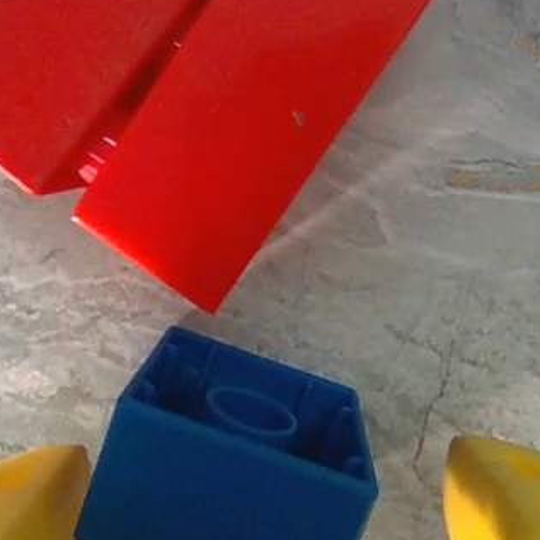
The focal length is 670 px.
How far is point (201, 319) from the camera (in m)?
0.105
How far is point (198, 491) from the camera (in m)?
0.073
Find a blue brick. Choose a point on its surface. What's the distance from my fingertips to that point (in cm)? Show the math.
Where the fingertips would meet: pixel (270, 474), depth ≈ 9.3 cm
Blue brick: pixel (235, 486), depth ≈ 7.3 cm
Forward = object depth - fingertip depth = 7.3 - 9.3 = -2.0 cm
Right of the fingertips ≈ -0.4 cm
Down from the fingertips ≈ -0.6 cm
Distance = √(forward² + right² + down²) = √((-2.0)² + (-0.4)² + (-0.6)²) = 2.1 cm
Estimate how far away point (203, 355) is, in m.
0.100
